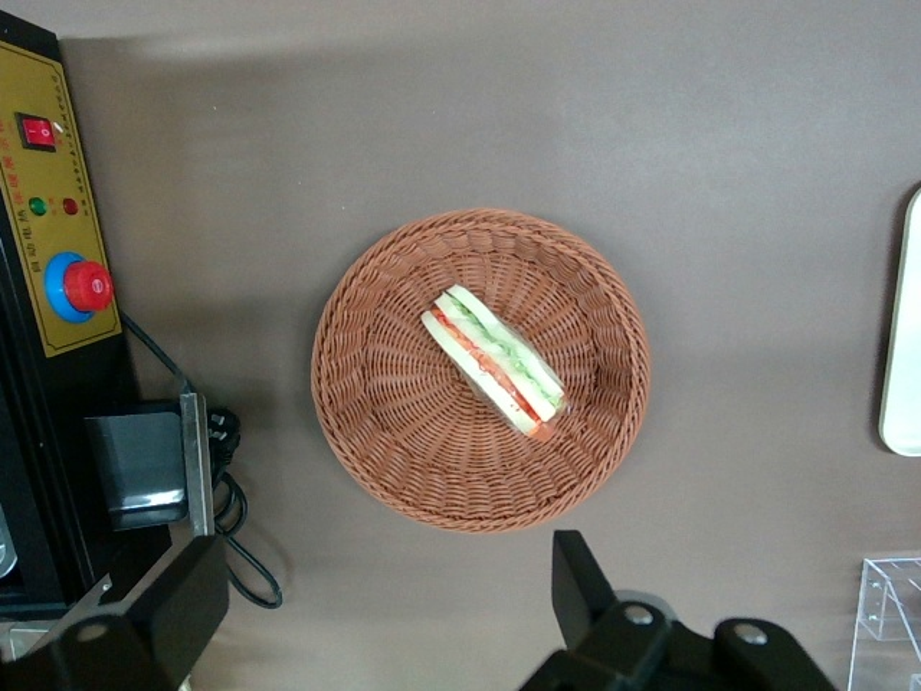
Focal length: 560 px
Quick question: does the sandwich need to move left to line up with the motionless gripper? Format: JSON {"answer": true}
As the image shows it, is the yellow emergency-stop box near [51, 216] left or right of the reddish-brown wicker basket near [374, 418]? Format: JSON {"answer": "left"}
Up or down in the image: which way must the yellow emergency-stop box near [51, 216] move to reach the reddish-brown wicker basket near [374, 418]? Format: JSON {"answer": "down"}
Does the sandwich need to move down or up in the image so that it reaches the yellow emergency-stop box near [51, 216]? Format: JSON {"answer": "up"}
